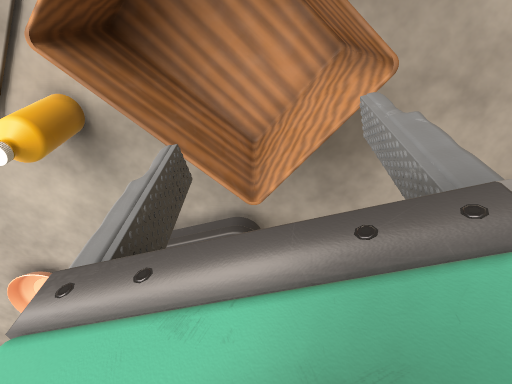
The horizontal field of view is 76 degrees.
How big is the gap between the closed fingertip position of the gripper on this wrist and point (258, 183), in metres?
0.427

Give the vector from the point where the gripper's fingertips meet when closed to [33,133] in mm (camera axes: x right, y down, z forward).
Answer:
(-397, -74, 393)

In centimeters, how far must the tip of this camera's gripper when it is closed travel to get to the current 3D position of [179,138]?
39.3

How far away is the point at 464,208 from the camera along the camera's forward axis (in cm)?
6.5

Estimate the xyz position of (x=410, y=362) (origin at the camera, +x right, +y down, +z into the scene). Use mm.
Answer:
(20, 23, 44)

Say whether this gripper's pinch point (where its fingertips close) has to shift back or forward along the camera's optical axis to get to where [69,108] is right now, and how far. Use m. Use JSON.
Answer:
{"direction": "forward", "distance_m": 0.494}

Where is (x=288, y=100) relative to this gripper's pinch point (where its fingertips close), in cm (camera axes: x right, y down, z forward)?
(6.0, -16.3, 50.7)

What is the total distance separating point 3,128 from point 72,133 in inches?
5.33

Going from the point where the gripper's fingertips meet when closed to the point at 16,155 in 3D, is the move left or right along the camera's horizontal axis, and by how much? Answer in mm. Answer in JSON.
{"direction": "left", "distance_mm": 423}

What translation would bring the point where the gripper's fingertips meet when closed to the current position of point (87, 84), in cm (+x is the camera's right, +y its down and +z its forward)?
(-25.1, -12.7, 29.3)

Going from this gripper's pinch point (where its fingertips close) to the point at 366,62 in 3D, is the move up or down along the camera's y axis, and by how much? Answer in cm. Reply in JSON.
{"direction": "up", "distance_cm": 17.9}

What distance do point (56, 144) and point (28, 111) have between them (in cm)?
7.2

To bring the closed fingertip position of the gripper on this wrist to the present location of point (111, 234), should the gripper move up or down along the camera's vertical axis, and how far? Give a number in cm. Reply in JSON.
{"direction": "down", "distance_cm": 4.4}

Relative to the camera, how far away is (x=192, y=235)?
2.564 feet

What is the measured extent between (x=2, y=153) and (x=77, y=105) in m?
0.210

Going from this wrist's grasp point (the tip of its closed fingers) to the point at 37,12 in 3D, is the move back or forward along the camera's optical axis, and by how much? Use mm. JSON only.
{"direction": "forward", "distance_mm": 246}

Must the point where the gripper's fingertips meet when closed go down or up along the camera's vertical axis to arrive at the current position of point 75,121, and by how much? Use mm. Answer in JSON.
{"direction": "up", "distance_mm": 118}

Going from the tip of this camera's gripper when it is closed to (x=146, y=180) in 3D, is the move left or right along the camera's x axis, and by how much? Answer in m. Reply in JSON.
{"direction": "left", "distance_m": 0.058}

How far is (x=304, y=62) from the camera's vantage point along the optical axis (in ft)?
2.136

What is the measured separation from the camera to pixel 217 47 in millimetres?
640
